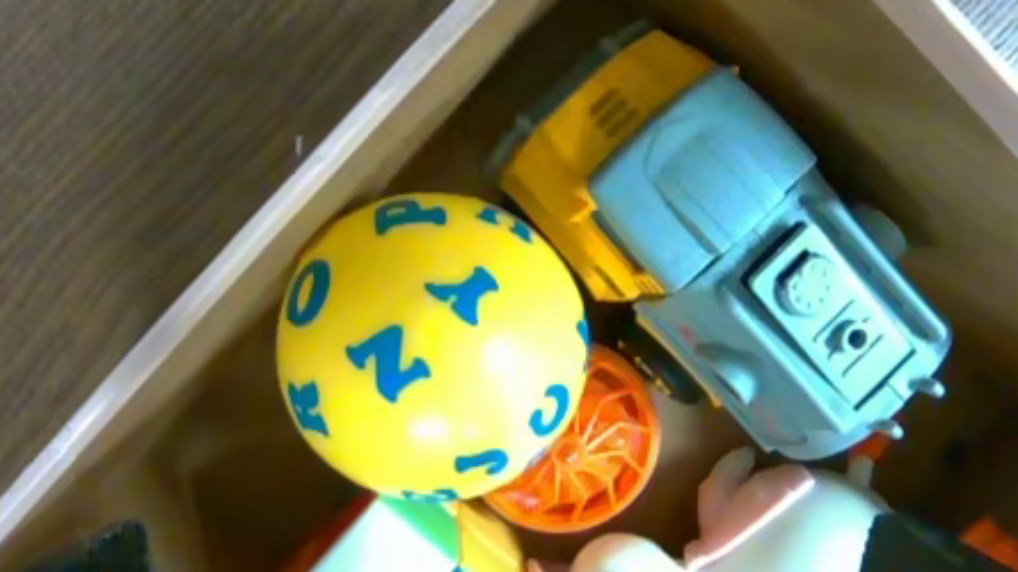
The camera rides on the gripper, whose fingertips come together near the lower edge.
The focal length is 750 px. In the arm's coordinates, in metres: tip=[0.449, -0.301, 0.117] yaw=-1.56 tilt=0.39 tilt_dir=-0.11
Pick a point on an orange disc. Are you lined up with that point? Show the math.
Orange disc: pixel (584, 483)
Where the gripper would land: (499, 456)
Error right in the image ≈ 0.024 m
Error up in the image ≈ -0.021 m
Image right, in the arm's axes = (cos(yaw), sin(yaw)) = (cos(-1.56), sin(-1.56)) = (0.011, -1.000)
Image up, in the arm's axes = (-sin(yaw), cos(yaw)) = (1.000, 0.011)
Move = error right * image right + error up * image up = 0.024 * (0.011, -1.000) + (-0.021) * (1.000, 0.011) = (-0.021, -0.024) m
Goal = tip + move = (0.449, -0.301) + (-0.021, -0.024) = (0.428, -0.325) m
Length of the move = sqrt((-0.021)^2 + (-0.024)^2) = 0.032 m
Lined up (within 0.02 m)? 0.032 >= 0.02, so no
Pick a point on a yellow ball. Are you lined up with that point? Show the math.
Yellow ball: pixel (431, 330)
Where the gripper would land: (499, 456)
Error right in the image ≈ -0.013 m
Error up in the image ≈ 0.025 m
Image right, in the arm's axes = (cos(yaw), sin(yaw)) = (cos(-1.56), sin(-1.56)) = (0.011, -1.000)
Image up, in the arm's axes = (-sin(yaw), cos(yaw)) = (1.000, 0.011)
Move = error right * image right + error up * image up = -0.013 * (0.011, -1.000) + 0.025 * (1.000, 0.011) = (0.025, 0.013) m
Goal = tip + move = (0.449, -0.301) + (0.025, 0.013) = (0.474, -0.288) m
Length of the move = sqrt(0.025^2 + 0.013^2) = 0.028 m
Lined up (within 0.02 m)? 0.028 >= 0.02, so no
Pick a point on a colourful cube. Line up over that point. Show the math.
Colourful cube: pixel (415, 566)
Where the gripper would land: (499, 456)
Error right in the image ≈ -0.018 m
Error up in the image ≈ -0.033 m
Image right, in the arm's axes = (cos(yaw), sin(yaw)) = (cos(-1.56), sin(-1.56)) = (0.011, -1.000)
Image up, in the arm's axes = (-sin(yaw), cos(yaw)) = (1.000, 0.011)
Move = error right * image right + error up * image up = -0.018 * (0.011, -1.000) + (-0.033) * (1.000, 0.011) = (-0.033, 0.018) m
Goal = tip + move = (0.449, -0.301) + (-0.033, 0.018) = (0.416, -0.283) m
Length of the move = sqrt((-0.033)^2 + 0.018^2) = 0.038 m
Lined up before moving (within 0.02 m)? 0.038 >= 0.02, so no
